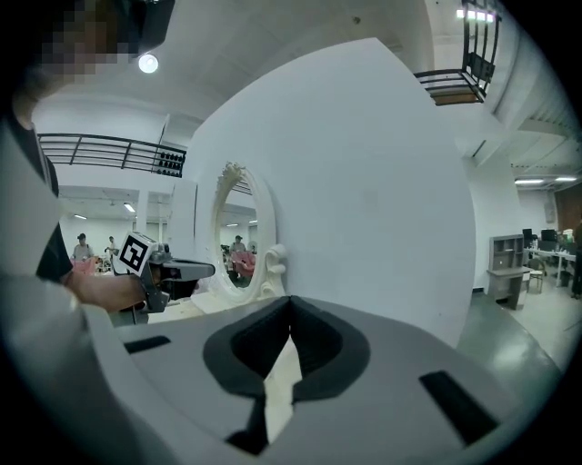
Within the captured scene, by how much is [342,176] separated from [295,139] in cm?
25.7

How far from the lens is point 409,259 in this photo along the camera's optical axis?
245 millimetres

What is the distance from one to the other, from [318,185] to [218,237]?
67.1 cm

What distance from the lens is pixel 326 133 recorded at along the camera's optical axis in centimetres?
38.1

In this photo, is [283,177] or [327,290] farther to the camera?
[283,177]

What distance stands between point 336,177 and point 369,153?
0.363 feet

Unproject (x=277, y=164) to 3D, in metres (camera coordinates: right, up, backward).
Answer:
(-0.055, 0.259, -0.515)

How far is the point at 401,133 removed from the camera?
247 millimetres

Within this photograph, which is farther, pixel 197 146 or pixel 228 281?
pixel 197 146

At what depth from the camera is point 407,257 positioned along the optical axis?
0.814 ft

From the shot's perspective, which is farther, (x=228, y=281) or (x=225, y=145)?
(x=225, y=145)

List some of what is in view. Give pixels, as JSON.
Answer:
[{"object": "mirror", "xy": [241, 237]}]

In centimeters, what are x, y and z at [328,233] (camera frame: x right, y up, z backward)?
(10.4, -1.2, -37.6)

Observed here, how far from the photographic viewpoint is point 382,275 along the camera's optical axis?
28.1cm

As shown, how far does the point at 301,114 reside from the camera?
44.7 centimetres

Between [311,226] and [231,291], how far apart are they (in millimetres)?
543

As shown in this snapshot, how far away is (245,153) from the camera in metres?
0.681

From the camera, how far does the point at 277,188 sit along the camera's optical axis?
1.667 ft
